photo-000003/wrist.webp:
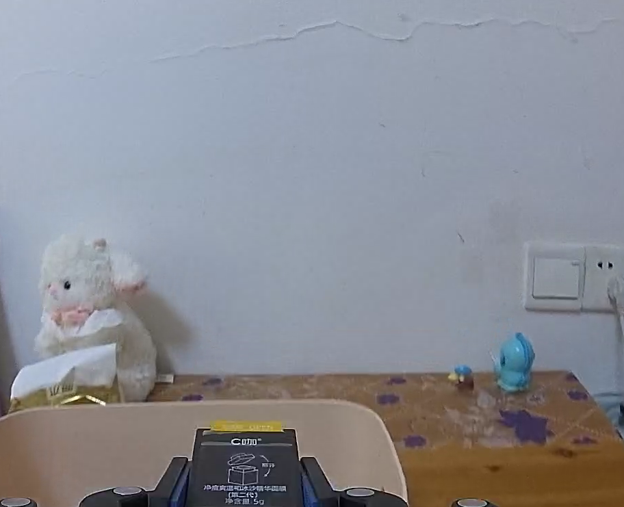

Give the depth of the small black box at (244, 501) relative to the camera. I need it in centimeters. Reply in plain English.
10.7 cm or so.
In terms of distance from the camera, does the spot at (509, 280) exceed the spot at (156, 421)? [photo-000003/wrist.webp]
Yes
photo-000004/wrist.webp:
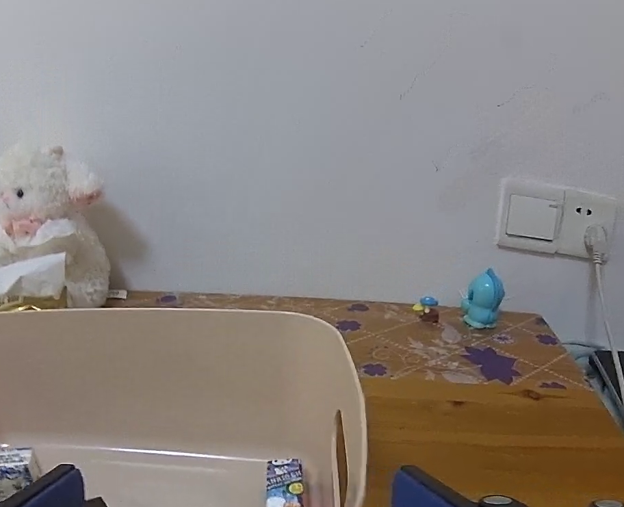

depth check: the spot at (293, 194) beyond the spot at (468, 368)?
Yes
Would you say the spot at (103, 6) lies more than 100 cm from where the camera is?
No
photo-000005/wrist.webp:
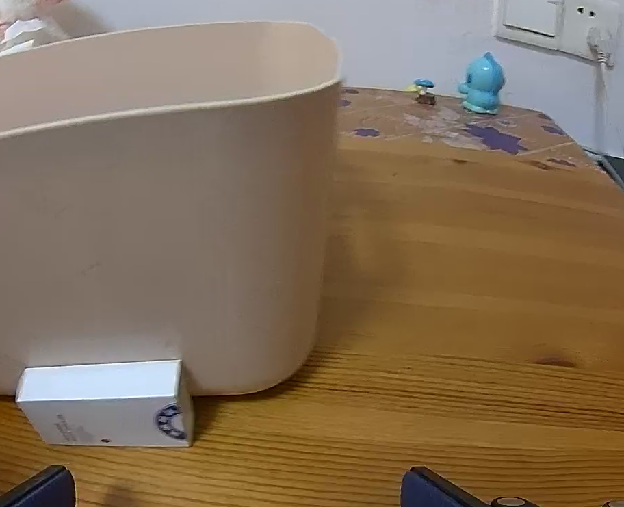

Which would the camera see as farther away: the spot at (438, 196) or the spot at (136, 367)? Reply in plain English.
The spot at (438, 196) is the more distant one.
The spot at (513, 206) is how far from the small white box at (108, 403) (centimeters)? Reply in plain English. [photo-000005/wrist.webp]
I get 31.0 cm.
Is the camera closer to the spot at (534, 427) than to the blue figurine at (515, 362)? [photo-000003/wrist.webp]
Yes
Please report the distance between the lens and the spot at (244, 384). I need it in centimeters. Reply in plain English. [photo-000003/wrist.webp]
66.4 cm.
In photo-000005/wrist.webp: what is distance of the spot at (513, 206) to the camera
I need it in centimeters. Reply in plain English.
35.8 cm, roughly.
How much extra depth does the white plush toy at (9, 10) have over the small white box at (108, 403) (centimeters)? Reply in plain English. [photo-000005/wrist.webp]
About 30.8 cm.
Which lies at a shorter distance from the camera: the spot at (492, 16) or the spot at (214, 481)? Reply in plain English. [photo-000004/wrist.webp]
The spot at (214, 481) is closer to the camera.
